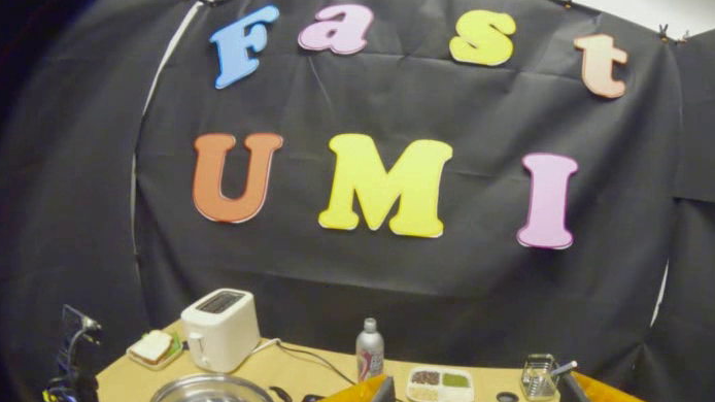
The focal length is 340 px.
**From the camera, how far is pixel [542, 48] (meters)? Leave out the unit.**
0.833

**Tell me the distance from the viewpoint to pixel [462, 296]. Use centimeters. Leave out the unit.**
85.3

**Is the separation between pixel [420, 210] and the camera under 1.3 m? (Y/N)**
Y

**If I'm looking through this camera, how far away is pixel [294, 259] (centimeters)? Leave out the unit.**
95.9

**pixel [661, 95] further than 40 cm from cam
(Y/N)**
Y

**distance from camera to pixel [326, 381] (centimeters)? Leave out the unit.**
71.2

